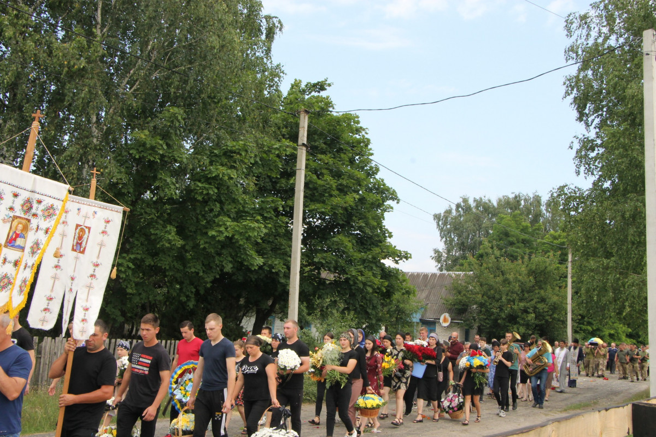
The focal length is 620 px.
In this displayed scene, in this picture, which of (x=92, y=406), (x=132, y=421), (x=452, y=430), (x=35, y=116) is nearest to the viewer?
(x=92, y=406)

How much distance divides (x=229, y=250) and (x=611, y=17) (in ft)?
60.8

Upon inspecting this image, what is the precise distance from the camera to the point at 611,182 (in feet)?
82.0

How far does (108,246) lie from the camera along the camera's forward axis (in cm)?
663

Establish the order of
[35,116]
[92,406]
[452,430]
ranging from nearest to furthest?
[92,406], [35,116], [452,430]

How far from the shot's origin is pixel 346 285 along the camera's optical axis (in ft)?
89.5

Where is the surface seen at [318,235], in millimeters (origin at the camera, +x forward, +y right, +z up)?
(28641, -414, -790)

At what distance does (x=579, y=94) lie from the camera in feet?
89.2

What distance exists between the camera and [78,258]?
21.2 feet

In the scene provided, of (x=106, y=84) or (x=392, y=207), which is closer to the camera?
(x=106, y=84)

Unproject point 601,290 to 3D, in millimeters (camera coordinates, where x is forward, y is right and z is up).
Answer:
(23969, 10477, -2779)

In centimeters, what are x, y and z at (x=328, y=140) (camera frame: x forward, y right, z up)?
(2998, 1, 377)

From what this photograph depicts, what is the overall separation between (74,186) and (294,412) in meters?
12.6

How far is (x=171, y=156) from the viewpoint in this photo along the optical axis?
783 inches

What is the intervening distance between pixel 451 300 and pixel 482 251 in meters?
11.2

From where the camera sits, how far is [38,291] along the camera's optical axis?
20.6ft

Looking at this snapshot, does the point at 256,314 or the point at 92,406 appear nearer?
the point at 92,406

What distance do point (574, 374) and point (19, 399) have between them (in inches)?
930

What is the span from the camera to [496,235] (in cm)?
6156

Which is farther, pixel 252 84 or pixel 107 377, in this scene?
pixel 252 84

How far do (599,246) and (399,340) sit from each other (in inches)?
576

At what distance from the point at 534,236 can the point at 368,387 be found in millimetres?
56144

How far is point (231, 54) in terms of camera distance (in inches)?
865
